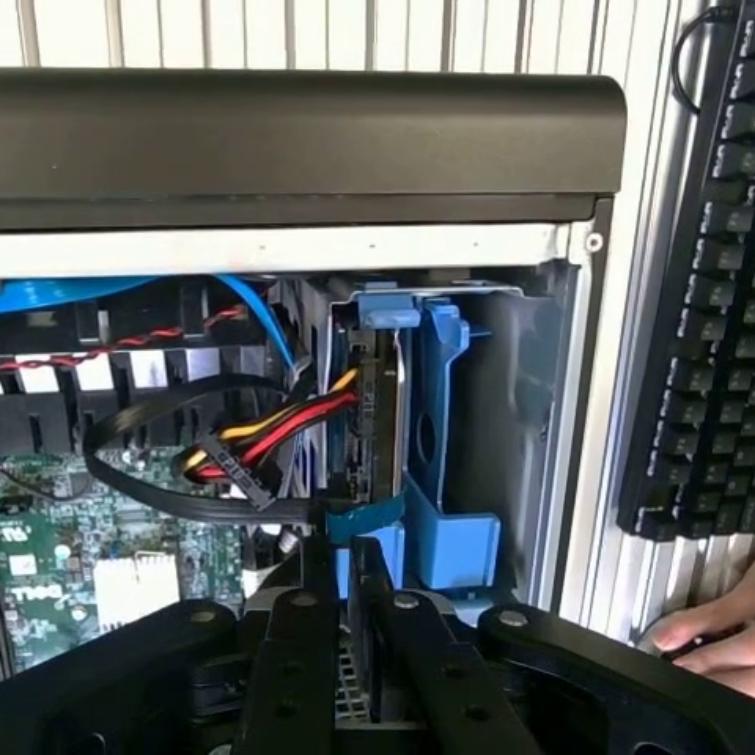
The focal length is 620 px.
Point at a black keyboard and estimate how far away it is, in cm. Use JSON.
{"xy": [711, 464], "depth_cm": 35.1}
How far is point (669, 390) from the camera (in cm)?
34.6
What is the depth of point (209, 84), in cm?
14.6
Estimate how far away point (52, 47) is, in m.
0.29
